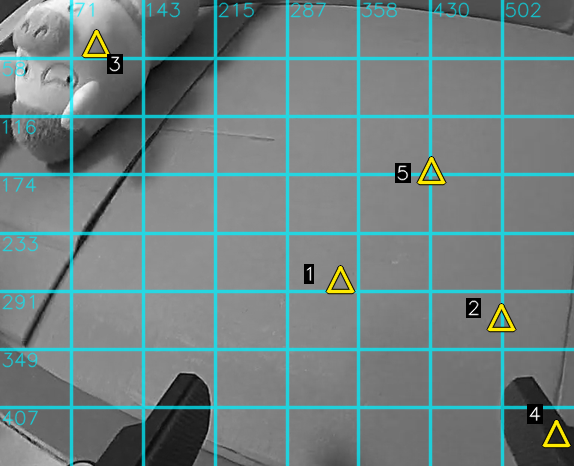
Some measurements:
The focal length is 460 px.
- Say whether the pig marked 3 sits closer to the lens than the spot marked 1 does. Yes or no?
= No.
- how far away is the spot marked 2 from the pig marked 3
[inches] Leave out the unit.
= 10.6
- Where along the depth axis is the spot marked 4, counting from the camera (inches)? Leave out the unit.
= 3.1
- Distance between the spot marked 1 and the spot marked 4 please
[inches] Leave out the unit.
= 5.2
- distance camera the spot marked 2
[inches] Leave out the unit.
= 7.0
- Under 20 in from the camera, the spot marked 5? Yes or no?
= Yes.
